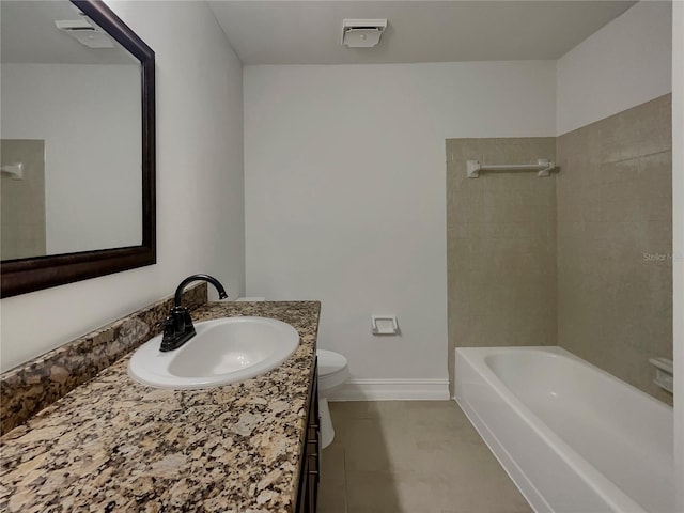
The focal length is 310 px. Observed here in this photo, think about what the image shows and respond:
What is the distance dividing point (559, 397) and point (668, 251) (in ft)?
3.66

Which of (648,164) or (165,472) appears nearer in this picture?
(165,472)

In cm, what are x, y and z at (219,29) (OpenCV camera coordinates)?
(-72, -134, 183)

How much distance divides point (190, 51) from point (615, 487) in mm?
2453

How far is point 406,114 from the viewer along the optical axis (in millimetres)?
2266

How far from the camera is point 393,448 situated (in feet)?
5.85

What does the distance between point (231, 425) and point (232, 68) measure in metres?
2.21

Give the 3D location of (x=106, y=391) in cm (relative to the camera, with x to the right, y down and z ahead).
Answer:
(-53, 31, 70)

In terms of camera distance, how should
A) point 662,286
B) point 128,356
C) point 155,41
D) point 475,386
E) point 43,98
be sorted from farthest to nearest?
point 475,386, point 662,286, point 155,41, point 128,356, point 43,98

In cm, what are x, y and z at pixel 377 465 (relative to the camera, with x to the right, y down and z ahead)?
(19, 111, 165)

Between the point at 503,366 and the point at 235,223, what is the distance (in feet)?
6.96

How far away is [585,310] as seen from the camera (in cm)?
204

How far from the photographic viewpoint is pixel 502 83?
88.6 inches

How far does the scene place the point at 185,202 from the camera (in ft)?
4.62

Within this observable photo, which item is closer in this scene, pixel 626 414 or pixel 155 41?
pixel 155 41

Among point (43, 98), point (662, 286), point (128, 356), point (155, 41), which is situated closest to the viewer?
point (43, 98)

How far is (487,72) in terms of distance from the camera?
2.25m

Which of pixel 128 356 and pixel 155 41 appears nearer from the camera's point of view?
pixel 128 356

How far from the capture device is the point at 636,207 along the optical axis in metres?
1.66

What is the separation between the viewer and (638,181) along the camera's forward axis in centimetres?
165

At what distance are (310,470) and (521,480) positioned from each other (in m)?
1.19

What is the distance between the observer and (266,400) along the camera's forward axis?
2.11 feet

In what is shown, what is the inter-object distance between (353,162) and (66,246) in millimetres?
1822
